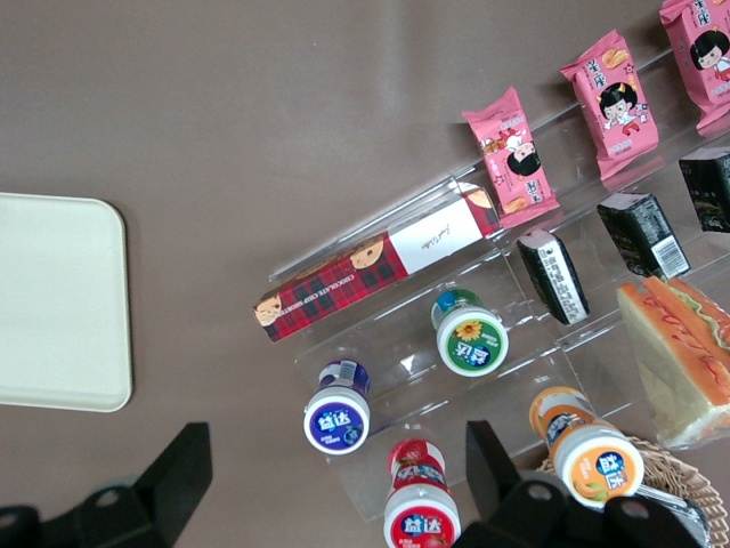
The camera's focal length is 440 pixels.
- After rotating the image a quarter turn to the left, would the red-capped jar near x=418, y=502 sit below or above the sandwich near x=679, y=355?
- below
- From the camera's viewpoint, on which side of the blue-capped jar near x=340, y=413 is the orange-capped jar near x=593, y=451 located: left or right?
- right
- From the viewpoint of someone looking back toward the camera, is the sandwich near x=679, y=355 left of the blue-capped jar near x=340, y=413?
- yes
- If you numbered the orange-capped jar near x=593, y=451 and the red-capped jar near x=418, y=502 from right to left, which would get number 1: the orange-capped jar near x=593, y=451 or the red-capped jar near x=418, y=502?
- the orange-capped jar
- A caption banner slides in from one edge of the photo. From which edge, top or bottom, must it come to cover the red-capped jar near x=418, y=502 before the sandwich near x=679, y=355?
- bottom
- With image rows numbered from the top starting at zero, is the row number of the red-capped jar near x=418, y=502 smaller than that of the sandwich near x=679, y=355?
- no
